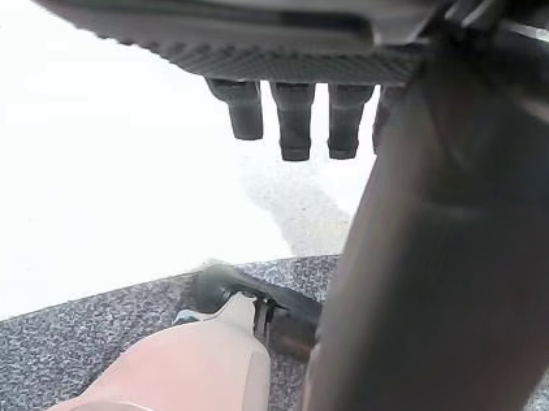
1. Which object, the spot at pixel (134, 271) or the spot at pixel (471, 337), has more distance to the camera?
The spot at pixel (134, 271).
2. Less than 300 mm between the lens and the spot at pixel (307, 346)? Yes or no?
No.
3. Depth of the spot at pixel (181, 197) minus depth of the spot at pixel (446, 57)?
442 mm.
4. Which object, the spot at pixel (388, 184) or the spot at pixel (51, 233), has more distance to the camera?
The spot at pixel (51, 233).
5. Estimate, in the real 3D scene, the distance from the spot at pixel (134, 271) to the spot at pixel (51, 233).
105 mm.
